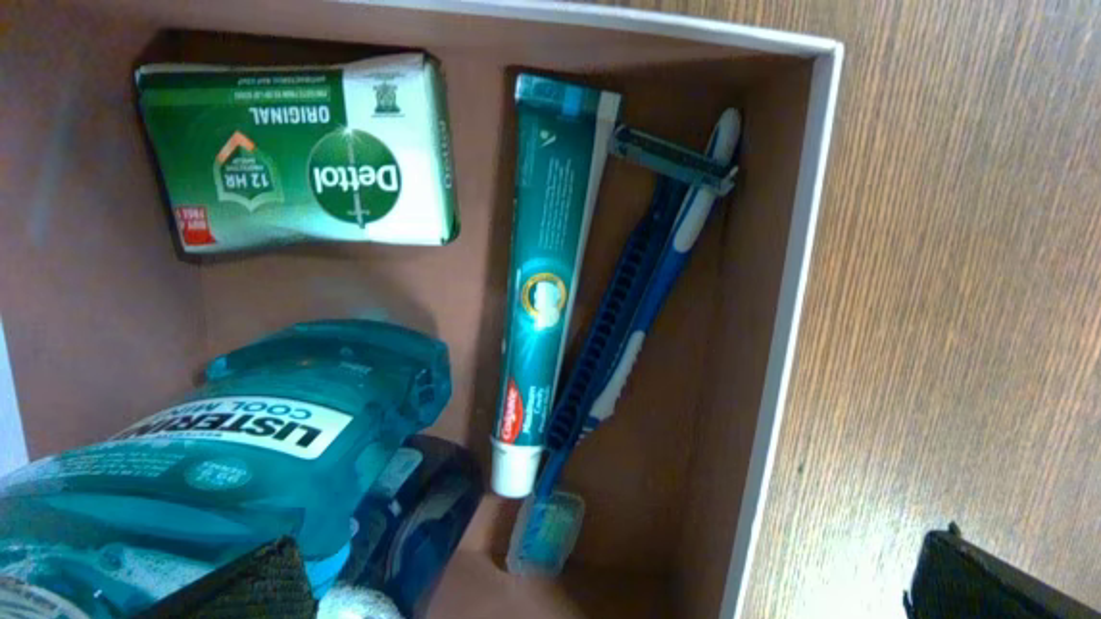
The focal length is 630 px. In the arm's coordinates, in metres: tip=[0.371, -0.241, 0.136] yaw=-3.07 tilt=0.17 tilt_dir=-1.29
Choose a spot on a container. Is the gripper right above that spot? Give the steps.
Container: pixel (122, 316)
Going straight down, the gripper lands at: (628, 336)
Offset right in the picture ≈ -0.155 m
Offset up in the picture ≈ 0.014 m
Picture right, in the arm's axes = (cos(yaw), sin(yaw)) = (cos(-3.07), sin(-3.07)) = (-0.997, -0.072)
Picture up, in the arm's axes = (-sin(yaw), cos(yaw)) = (0.072, -0.997)
Move = offset right · picture right + offset up · picture up = -0.155 · (-0.997, -0.072) + 0.014 · (0.072, -0.997) = (0.156, -0.003) m
Goal = tip + move = (0.371, -0.241) + (0.156, -0.003) = (0.527, -0.244) m
Distance to move = √(0.156² + (-0.003)²) = 0.156 m
Lined up (within 0.02 m)? 0.156 ≥ 0.02, so no
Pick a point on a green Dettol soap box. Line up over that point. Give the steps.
Green Dettol soap box: pixel (300, 150)
Going straight down, the gripper lands at: (628, 336)
Offset right in the picture ≈ -0.099 m
Offset up in the picture ≈ 0.063 m
Picture right, in the arm's axes = (cos(yaw), sin(yaw)) = (cos(-3.07), sin(-3.07)) = (-0.997, -0.072)
Picture up, in the arm's axes = (-sin(yaw), cos(yaw)) = (0.072, -0.997)
Move = offset right · picture right + offset up · picture up = -0.099 · (-0.997, -0.072) + 0.063 · (0.072, -0.997) = (0.103, -0.056) m
Goal = tip + move = (0.371, -0.241) + (0.103, -0.056) = (0.474, -0.297) m
Distance to move = √(0.103² + (-0.056)²) = 0.117 m
Lined up before moving (within 0.02 m)? 0.117 ≥ 0.02, so no
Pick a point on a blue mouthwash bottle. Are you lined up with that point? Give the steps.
Blue mouthwash bottle: pixel (250, 468)
Going straight down, the gripper lands at: (628, 336)
Offset right in the picture ≈ -0.077 m
Offset up in the picture ≈ -0.002 m
Picture right, in the arm's axes = (cos(yaw), sin(yaw)) = (cos(-3.07), sin(-3.07)) = (-0.997, -0.072)
Picture up, in the arm's axes = (-sin(yaw), cos(yaw)) = (0.072, -0.997)
Move = offset right · picture right + offset up · picture up = -0.077 · (-0.997, -0.072) + (-0.002) · (0.072, -0.997) = (0.077, 0.008) m
Goal = tip + move = (0.371, -0.241) + (0.077, 0.008) = (0.448, -0.233) m
Distance to move = √(0.077² + 0.008²) = 0.077 m
Lined up (within 0.02 m)? 0.077 ≥ 0.02, so no
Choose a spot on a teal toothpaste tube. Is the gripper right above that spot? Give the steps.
Teal toothpaste tube: pixel (565, 112)
Going straight down, the gripper lands at: (628, 336)
Offset right in the picture ≈ -0.021 m
Offset up in the picture ≈ 0.076 m
Picture right, in the arm's axes = (cos(yaw), sin(yaw)) = (cos(-3.07), sin(-3.07)) = (-0.997, -0.072)
Picture up, in the arm's axes = (-sin(yaw), cos(yaw)) = (0.072, -0.997)
Move = offset right · picture right + offset up · picture up = -0.021 · (-0.997, -0.072) + 0.076 · (0.072, -0.997) = (0.026, -0.074) m
Goal = tip + move = (0.371, -0.241) + (0.026, -0.074) = (0.397, -0.315) m
Distance to move = √(0.026² + (-0.074)²) = 0.078 m
Lined up (within 0.02 m)? 0.078 ≥ 0.02, so no
